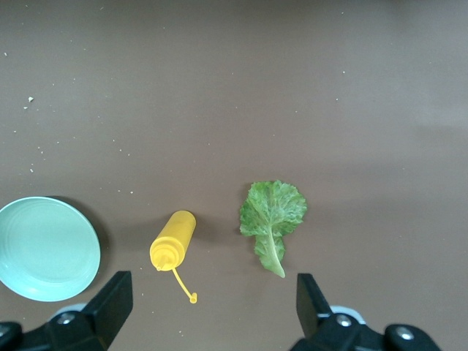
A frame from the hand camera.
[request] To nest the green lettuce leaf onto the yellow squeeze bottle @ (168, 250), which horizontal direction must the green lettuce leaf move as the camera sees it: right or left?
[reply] left
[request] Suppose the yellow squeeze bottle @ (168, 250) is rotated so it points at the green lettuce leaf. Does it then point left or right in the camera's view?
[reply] right
